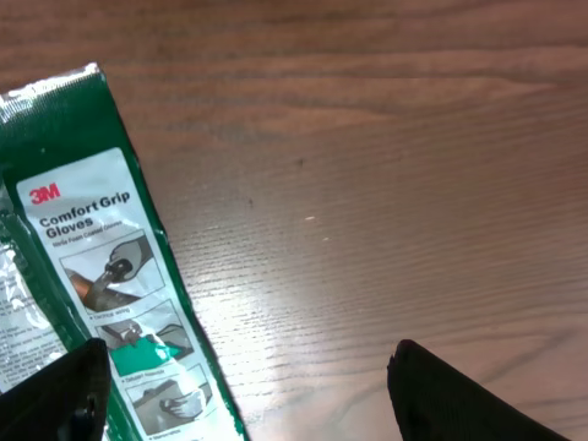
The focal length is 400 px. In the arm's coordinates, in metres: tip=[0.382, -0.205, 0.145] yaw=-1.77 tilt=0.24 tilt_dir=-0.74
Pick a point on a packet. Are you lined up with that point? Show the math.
Packet: pixel (11, 191)
Where the gripper would land: (214, 215)
Gap right in the picture: about -0.112 m
Gap up in the picture: about 0.017 m
Picture right, in the arm's axes = (cos(yaw), sin(yaw)) = (cos(-1.77), sin(-1.77)) = (-0.198, -0.980)
Picture up, in the arm's axes = (-sin(yaw), cos(yaw)) = (0.980, -0.198)
Move = gap right * picture right + gap up * picture up = -0.112 * (-0.198, -0.980) + 0.017 * (0.980, -0.198) = (0.039, 0.106) m
New position = tip + move = (0.382, -0.205) + (0.039, 0.106) = (0.421, -0.099) m
Length of the move = sqrt(0.039^2 + 0.106^2) = 0.113 m
Lined up (within 0.02 m)? 0.113 >= 0.02, so no
